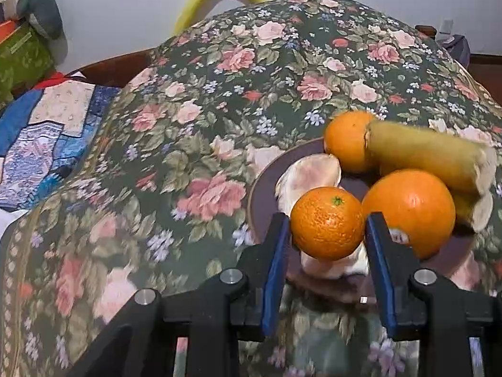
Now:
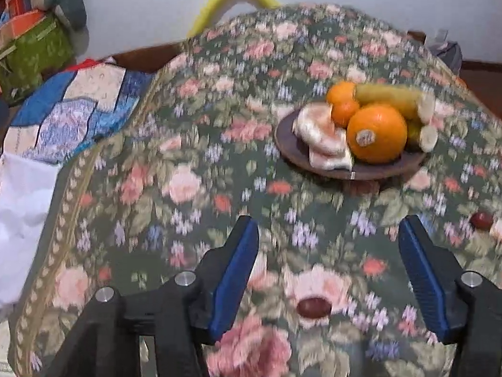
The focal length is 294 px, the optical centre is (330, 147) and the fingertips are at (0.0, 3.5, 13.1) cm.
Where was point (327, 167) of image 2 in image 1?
[331, 275]
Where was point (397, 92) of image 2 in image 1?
[440, 146]
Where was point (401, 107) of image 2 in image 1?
[445, 171]
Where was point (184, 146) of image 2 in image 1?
[119, 233]
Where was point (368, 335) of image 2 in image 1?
out of view
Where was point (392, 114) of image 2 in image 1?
[432, 186]
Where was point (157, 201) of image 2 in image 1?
[90, 324]
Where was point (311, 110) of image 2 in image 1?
[302, 169]
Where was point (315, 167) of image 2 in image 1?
[311, 274]
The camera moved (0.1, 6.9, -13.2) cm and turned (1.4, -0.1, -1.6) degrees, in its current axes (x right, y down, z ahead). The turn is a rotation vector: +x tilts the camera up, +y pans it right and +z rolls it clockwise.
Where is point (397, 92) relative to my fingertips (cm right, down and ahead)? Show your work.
Same point in image 1: (440, 146)
Lens distortion: small
Corrected for the turn = (440, 146) rotated by (-1.4, 0.1, 1.6) degrees = (441, 156)
Parallax in y = 156 - 92 = 64 px
Pixels from centre = 156 - 147 = 9 px
Depth = (focal length · move down - pixels from centre · move ahead) / parallax = (294 · 6.9 - 9 · (-13.2)) / 64 = (2028.6 - (-118.8)) / 64 = 2147.4 / 64 = 33.6 cm
Right of the camera ≈ 8.0 cm
Down from the camera ≈ -6.4 cm
From the fingertips = (right, down, depth) - fingertips = (8.0, -6.4, 33.6) - (0.0, 3.5, 13.1) = (8.0, -9.9, 20.5) cm
Is that point where the fingertips would close? no
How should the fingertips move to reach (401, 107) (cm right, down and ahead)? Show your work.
Same point in image 1: (445, 171)
Lens distortion: small
Corrected for the turn = (445, 171) rotated by (-1.4, 0.1, 1.6) degrees = (445, 181)
Parallax in y = 181 - 107 = 74 px
Pixels from centre = 181 - 147 = 34 px
Depth = (focal length · move down - pixels from centre · move ahead) / parallax = (294 · 6.9 - 34 · (-13.2)) / 74 = (2028.6 - (-448.8)) / 74 = 2477.4 / 74 = 33.5 cm
Right of the camera ≈ 8.3 cm
Down from the camera ≈ -4.7 cm
From the fingertips = (right, down, depth) - fingertips = (8.3, -4.7, 33.5) - (0.0, 3.5, 13.1) = (8.3, -8.2, 20.4) cm
Is that point where the fingertips would close? no
